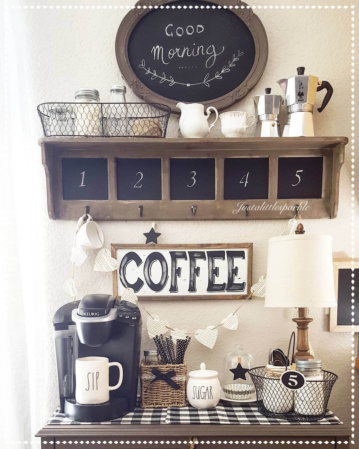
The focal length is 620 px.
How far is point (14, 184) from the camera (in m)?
1.71
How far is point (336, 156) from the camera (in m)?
1.85
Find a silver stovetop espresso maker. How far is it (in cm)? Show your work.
Pixel: (302, 102)
Edge pixels: (296, 136), (303, 68)
Apparent size = √((303 − 296)² + (136 − 68)²) = 68 px
True size ≈ 20.0 cm
Distance = focal length × true size / apparent size = 620 × 20.0 / 68 = 182.4 cm
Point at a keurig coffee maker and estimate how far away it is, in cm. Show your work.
Pixel: (101, 341)
Edge pixels: (97, 421), (98, 294)
Apparent size = √((98 − 97)² + (421 − 294)²) = 127 px
True size ≈ 34.5 cm
Distance = focal length × true size / apparent size = 620 × 34.5 / 127 = 168.4 cm
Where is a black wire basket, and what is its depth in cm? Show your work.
Pixel: (103, 119)
Edge pixels: (40, 118), (168, 119)
Apparent size = √((168 − 40)² + (119 − 118)²) = 128 px
True size ≈ 37.3 cm
Distance = focal length × true size / apparent size = 620 × 37.3 / 128 = 180.7 cm
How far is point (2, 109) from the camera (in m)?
1.65
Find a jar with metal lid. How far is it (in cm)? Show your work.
Pixel: (310, 388)
Edge pixels: (309, 415), (311, 359)
Apparent size = √((311 − 309)² + (415 − 359)²) = 56 px
True size ≈ 14.5 cm
Distance = focal length × true size / apparent size = 620 × 14.5 / 56 = 160.5 cm
